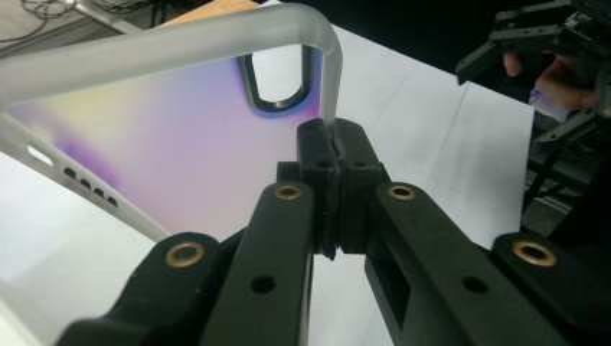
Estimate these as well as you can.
[request] Between the point at 363,277 and the point at 51,45, which is nearer the lens?
[reply] the point at 363,277
[request] Tell me how far into the scene the point at 434,97 sits, measured from the camera. Give it in meters. No need to be exact.
[reply] The depth is 0.48 m.
[request] Looking at this photo, is the point at 591,306 farther from the camera than the point at 340,30?
[reply] Nope.
[request] From the camera, how far is the point at 69,38 in meters? No need to be exact.
[reply] I'd say 1.52 m.
[request] From the camera, how far is the point at 453,77 in meters? No need to be exact.
[reply] Close to 0.52 m.
[request] Distance from the point at 434,97 to the point at 363,277 in meters? No need to be exact.
[reply] Approximately 0.32 m.
